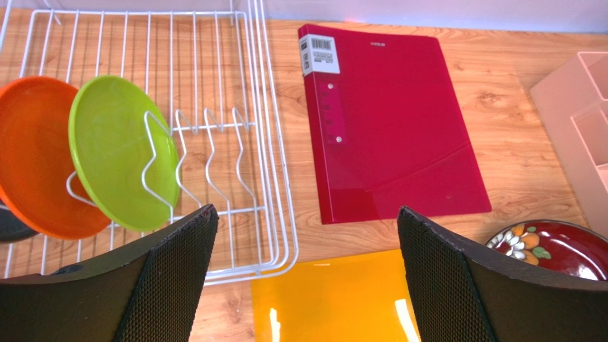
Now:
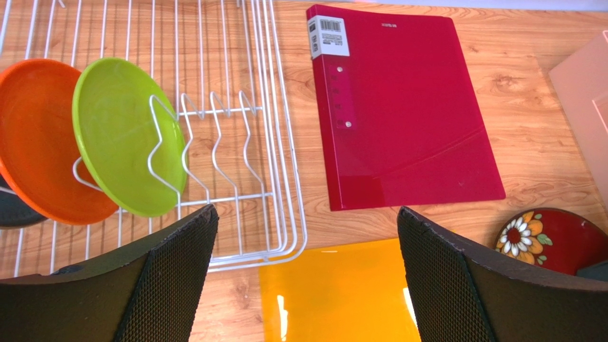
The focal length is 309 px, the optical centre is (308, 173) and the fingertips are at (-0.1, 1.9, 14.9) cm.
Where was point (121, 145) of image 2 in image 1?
[116, 159]
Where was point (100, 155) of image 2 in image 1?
[94, 169]
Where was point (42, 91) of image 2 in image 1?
[38, 108]
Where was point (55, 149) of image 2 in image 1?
[49, 164]
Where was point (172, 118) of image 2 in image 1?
[166, 134]
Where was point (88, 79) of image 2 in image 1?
[85, 96]
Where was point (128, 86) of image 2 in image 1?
[124, 103]
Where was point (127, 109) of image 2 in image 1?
[121, 125]
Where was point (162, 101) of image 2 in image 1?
[157, 117]
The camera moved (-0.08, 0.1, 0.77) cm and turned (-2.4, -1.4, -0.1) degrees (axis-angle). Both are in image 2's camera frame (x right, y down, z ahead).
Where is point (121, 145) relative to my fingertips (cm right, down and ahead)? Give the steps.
Same point in image 1: (116, 159)
Lens distortion: small
Without the rotation = (116, 159) rotated by (2.4, 1.4, 0.1) degrees = (126, 146)
Disparity in x = 126 - 121 = 5 px, too small to triangulate
Estimated depth: about 27.2 cm
Right of the camera = (x - centre x) * depth / focal length = (121 - 308) * 27.2 / 309 = -16.5 cm
Down from the camera = (y - centre y) * depth / focal length = (145 - 173) * 27.2 / 309 = -2.5 cm
From the fingertips = (right, down, depth) - fingertips = (-16.5, -2.5, 27.2) - (-0.1, 1.9, 14.9) = (-16.4, -4.4, 12.3) cm
Would the fingertips close on that exact spot? no
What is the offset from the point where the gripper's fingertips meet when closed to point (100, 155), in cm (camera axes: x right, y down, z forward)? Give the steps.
Same point in image 1: (94, 169)
Lens distortion: small
Without the rotation = (94, 169) rotated by (2.4, 1.4, 0.1) degrees = (105, 156)
Disparity in x = 105 - 100 = 5 px, too small to triangulate
Estimated depth: about 24.2 cm
Right of the camera: about -16.5 cm
Down from the camera: about -1.5 cm
From the fingertips = (right, down, depth) - fingertips = (-16.5, -1.5, 24.2) - (-0.1, 1.9, 14.9) = (-16.4, -3.4, 9.3) cm
Would the fingertips close on that exact spot? no
